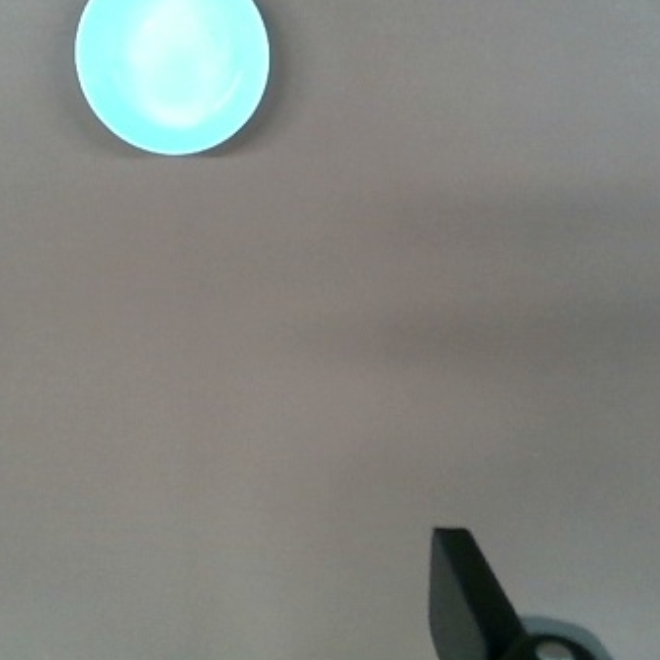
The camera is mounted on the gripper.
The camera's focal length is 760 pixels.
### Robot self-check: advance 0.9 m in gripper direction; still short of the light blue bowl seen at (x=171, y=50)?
No

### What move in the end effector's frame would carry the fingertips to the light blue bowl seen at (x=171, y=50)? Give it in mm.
Shift 49 mm left, 164 mm up and 366 mm forward.

